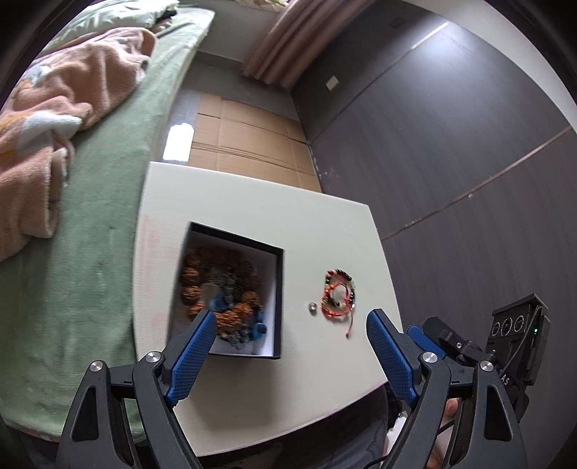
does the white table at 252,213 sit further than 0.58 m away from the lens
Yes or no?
no
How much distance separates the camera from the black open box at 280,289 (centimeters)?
22.0 cm
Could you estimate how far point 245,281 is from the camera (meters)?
0.225 m
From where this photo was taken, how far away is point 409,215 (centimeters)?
72.5 cm
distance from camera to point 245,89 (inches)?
46.0 in
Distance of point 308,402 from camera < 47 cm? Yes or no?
yes
